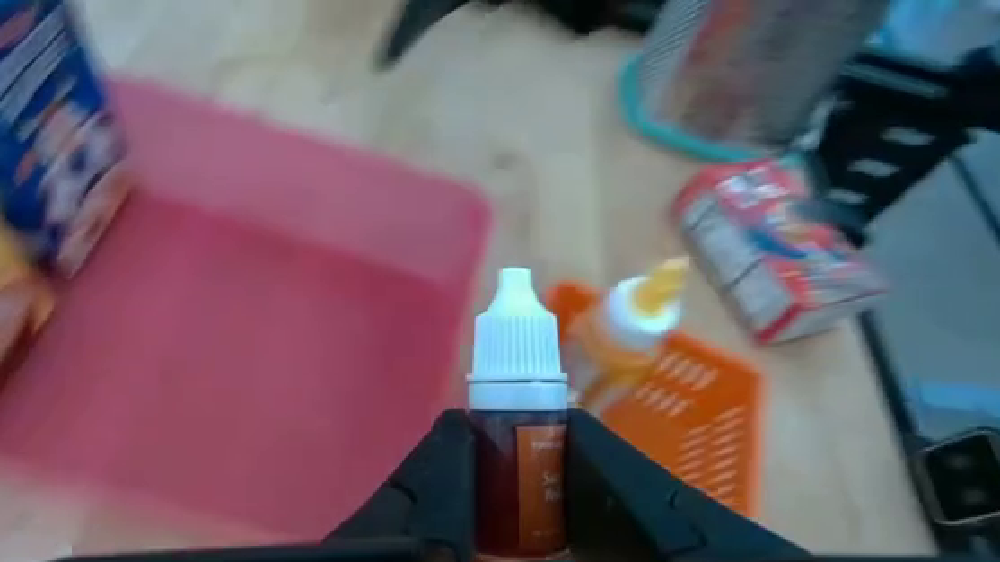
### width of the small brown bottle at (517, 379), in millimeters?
I'd say 16 mm.

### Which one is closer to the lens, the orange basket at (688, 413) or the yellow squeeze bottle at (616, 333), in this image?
The yellow squeeze bottle, I think.

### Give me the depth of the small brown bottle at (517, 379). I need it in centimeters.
Close to 9.5 cm.

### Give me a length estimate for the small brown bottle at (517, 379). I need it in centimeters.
Approximately 4.8 cm.

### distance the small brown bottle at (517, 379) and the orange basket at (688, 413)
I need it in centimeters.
Just about 24.3 cm.

